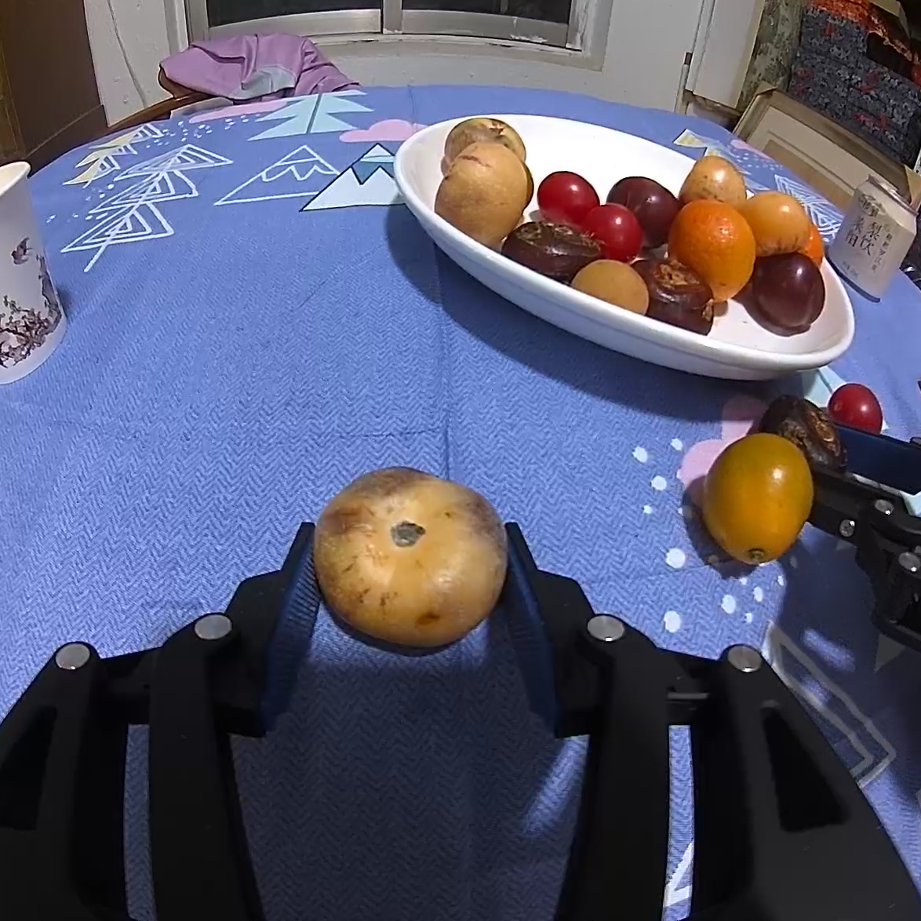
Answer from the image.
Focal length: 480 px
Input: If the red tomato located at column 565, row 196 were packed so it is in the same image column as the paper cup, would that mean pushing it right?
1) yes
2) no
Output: 2)
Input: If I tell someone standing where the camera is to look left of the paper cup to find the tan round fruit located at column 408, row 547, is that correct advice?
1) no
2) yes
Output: 1)
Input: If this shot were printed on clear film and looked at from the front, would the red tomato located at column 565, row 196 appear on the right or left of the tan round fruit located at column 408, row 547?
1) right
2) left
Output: 1)
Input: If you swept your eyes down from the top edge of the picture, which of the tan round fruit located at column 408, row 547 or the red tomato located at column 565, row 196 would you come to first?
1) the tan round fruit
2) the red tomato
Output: 2)
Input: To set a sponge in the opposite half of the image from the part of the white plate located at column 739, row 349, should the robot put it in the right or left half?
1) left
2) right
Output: 1)
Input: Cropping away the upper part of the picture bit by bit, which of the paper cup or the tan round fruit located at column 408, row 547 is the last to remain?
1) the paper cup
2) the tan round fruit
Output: 2)
